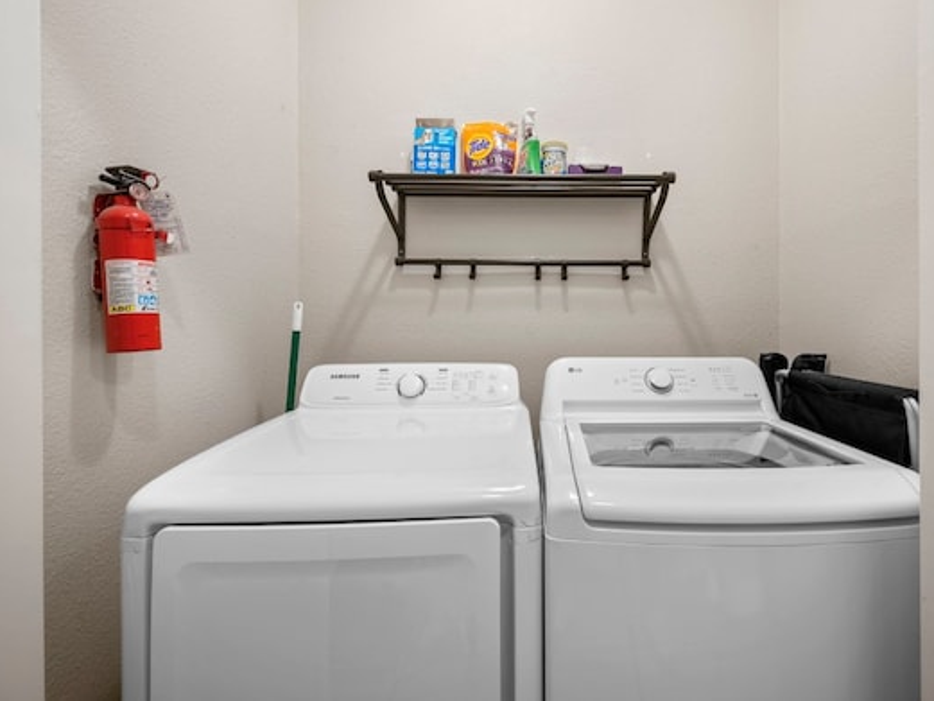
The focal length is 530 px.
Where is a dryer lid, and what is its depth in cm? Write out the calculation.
Pixel: (354, 472)
Edge pixels: (131, 501), (533, 454)
Apparent span = √((533 - 131)² + (501 - 454)²) = 405 px
Physical span ≈ 71.2 cm
Depth = focal length · physical span / apparent span = 530 · 71.2 / 405 = 93.2 cm
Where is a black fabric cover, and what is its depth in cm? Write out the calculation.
Pixel: (850, 411)
Edge pixels: (784, 388), (908, 434)
Apparent span = √((908 - 784)² + (434 - 388)²) = 132 px
Physical span ≈ 30.0 cm
Depth = focal length · physical span / apparent span = 530 · 30.0 / 132 = 120.5 cm
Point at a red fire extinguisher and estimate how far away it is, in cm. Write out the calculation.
Pixel: (128, 262)
Edge pixels: (122, 165), (131, 350)
Apparent span = √((131 - 122)² + (350 - 165)²) = 185 px
Physical span ≈ 33.4 cm
Depth = focal length · physical span / apparent span = 530 · 33.4 / 185 = 95.7 cm
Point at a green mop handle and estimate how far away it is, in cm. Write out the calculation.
Pixel: (294, 354)
Edge pixels: (289, 411), (298, 302)
Apparent span = √((298 - 289)² + (411 - 302)²) = 109 px
Physical span ≈ 30.8 cm
Depth = focal length · physical span / apparent span = 530 · 30.8 / 109 = 149.8 cm
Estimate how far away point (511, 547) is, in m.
0.878
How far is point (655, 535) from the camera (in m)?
0.871
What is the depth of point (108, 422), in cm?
101.6
